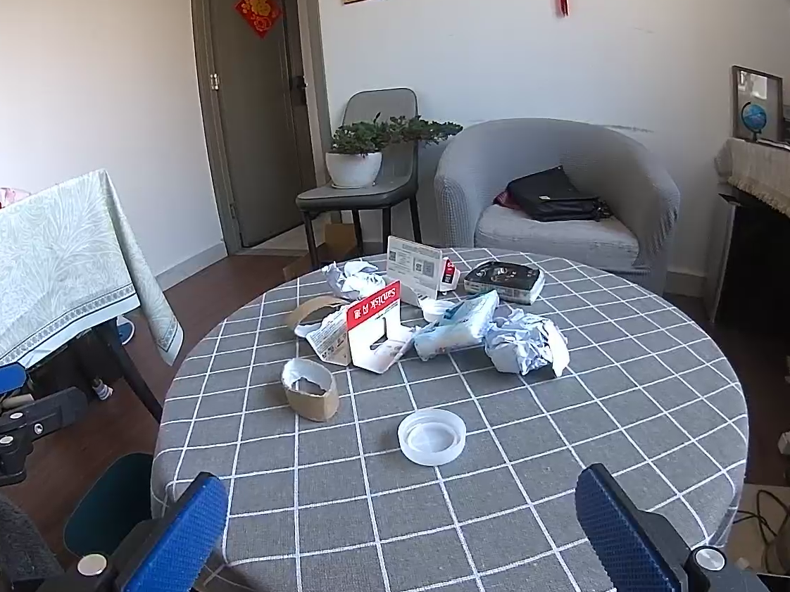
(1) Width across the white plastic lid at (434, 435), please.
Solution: approx. 4 centimetres
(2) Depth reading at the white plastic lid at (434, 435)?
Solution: approx. 26 centimetres
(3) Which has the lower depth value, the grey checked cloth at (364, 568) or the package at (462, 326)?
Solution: the grey checked cloth
